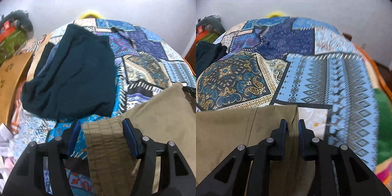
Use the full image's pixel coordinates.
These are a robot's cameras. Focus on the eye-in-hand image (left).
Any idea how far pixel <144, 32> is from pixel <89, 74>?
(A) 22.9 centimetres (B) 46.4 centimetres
(B) 46.4 centimetres
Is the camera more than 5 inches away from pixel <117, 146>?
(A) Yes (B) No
(B) No
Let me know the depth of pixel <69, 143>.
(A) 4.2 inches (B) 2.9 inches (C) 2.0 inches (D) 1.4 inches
(B) 2.9 inches
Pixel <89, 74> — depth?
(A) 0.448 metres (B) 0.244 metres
(B) 0.244 metres
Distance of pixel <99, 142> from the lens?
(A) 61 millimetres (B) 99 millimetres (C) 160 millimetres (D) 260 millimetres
(B) 99 millimetres
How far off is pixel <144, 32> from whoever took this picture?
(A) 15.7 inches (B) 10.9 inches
(A) 15.7 inches
